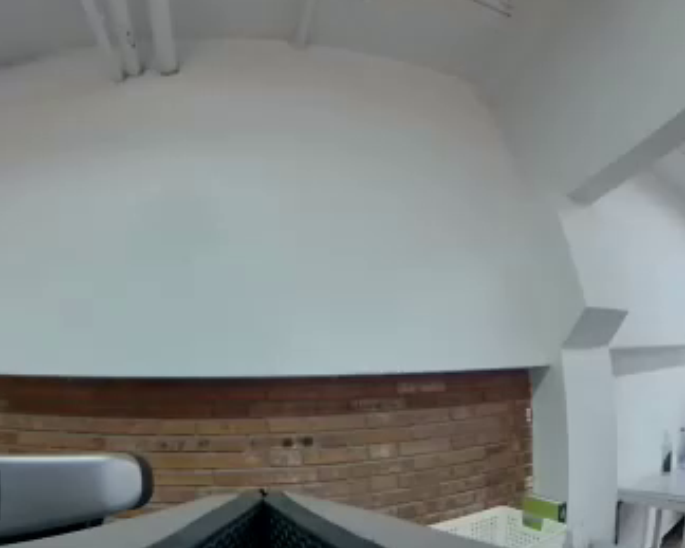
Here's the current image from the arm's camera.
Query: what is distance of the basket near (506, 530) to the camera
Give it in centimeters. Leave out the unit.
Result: 78.7
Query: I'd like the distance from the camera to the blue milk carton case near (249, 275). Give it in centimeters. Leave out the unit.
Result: blue milk carton case not found
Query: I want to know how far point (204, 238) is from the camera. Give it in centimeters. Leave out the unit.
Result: 101.8
